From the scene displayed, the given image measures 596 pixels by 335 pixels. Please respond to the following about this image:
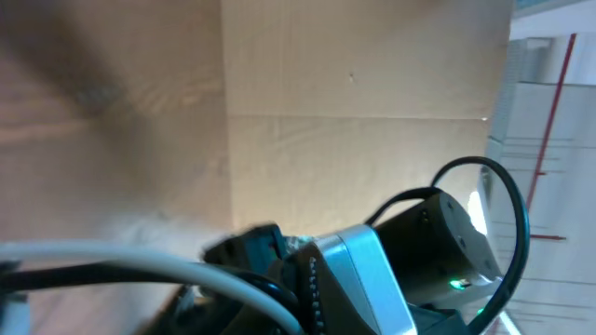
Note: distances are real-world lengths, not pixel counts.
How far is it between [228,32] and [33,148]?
2.096 feet

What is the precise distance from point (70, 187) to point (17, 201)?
6.4 cm

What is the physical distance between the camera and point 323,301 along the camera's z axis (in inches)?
2.62

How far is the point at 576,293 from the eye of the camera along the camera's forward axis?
2.68 metres

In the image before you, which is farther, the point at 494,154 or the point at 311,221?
the point at 494,154

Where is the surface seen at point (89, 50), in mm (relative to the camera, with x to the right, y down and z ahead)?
(-271, -151, 385)

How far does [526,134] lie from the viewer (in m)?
2.72

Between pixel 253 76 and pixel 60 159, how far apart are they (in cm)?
60.2

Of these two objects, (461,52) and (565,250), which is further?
(565,250)

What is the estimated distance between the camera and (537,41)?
2613 mm

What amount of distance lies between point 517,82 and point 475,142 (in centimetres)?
247.0

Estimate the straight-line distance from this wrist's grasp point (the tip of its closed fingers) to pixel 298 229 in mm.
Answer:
947

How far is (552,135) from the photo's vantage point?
8.243ft

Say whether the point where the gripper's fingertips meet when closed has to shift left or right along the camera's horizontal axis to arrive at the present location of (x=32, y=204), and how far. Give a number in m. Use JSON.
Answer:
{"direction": "left", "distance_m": 0.285}

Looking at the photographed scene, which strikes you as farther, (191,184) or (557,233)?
(557,233)

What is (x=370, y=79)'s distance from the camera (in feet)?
2.82

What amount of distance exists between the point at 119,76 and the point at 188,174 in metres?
0.28

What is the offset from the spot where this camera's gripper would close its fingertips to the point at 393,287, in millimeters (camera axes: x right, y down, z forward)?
(31, 5, 2)

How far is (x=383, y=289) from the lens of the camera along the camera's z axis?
96 millimetres

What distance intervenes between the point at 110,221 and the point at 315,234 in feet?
2.27

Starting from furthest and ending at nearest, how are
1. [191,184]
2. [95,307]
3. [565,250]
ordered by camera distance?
[565,250] > [191,184] > [95,307]

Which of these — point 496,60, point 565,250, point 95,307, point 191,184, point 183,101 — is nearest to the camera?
point 95,307

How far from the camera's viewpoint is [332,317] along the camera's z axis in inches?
2.36

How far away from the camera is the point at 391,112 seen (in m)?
0.89

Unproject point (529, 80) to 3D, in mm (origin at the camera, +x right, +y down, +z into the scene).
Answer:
(2055, -785, 2685)

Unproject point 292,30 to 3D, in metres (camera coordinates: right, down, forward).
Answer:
(-0.021, -0.379, 0.829)

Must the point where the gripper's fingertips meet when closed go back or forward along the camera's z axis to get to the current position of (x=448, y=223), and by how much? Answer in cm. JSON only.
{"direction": "forward", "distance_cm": 6.4}
